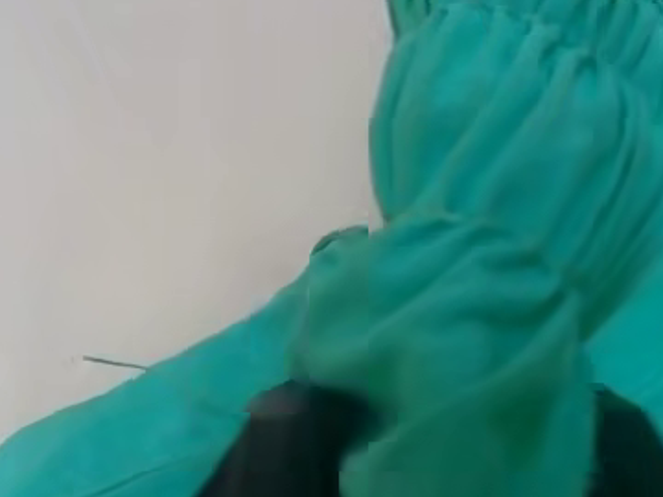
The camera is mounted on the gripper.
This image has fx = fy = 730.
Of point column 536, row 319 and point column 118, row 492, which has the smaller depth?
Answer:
point column 536, row 319
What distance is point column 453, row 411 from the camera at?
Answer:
65 millimetres
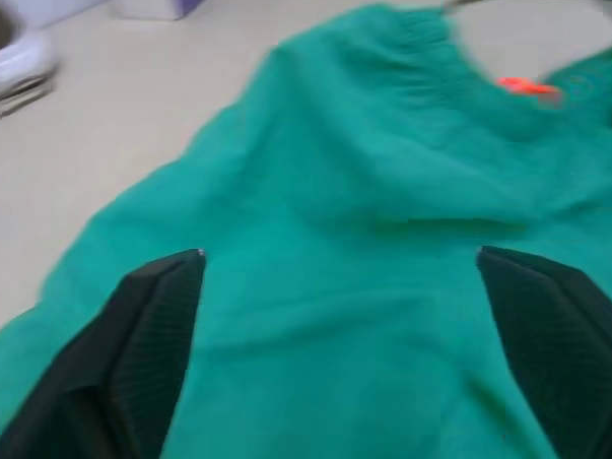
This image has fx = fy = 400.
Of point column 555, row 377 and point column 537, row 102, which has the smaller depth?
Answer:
point column 555, row 377
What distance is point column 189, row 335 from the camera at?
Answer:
89 millimetres
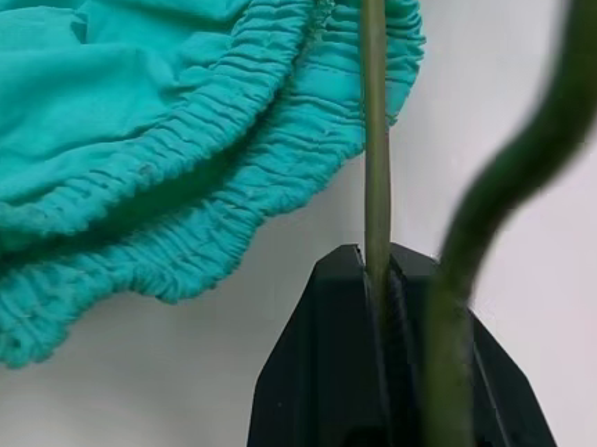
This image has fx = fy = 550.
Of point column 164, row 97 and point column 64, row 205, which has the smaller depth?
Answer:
point column 64, row 205
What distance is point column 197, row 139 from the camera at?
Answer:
92 millimetres
